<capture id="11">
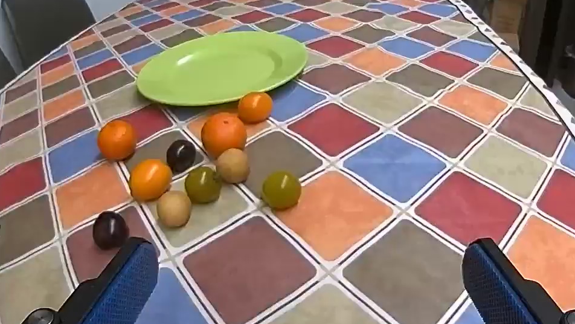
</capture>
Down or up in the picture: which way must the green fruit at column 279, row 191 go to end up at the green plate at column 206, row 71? Up.
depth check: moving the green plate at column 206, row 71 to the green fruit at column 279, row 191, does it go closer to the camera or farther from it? Closer.
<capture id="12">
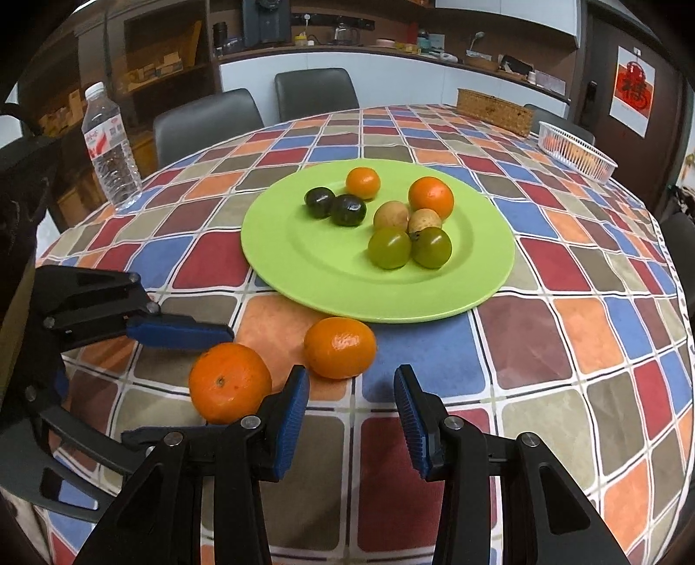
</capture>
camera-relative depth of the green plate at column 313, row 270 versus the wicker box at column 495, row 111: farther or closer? Closer.
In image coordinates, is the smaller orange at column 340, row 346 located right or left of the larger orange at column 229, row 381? Right.
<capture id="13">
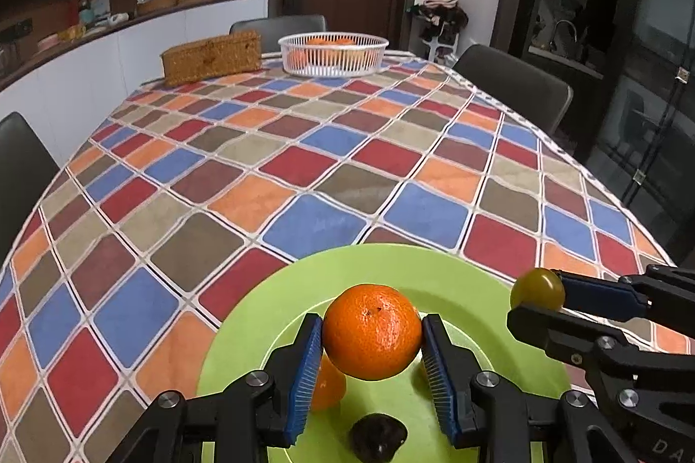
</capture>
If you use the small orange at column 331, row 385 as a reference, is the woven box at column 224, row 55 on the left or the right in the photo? Left.
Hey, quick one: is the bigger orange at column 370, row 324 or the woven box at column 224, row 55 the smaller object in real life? The bigger orange.
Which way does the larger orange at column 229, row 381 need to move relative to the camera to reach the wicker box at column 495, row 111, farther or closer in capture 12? Farther.
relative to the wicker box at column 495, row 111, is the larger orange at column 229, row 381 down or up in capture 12 Down.
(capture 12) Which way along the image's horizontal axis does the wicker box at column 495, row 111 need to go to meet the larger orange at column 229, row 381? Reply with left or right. Left.
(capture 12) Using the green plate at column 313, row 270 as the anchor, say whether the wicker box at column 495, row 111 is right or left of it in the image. Right.
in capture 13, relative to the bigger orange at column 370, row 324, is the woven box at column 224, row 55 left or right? Left.
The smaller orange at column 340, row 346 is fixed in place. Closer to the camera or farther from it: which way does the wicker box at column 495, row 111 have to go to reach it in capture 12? Closer.
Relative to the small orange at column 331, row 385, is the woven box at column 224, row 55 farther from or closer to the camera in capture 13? Farther.
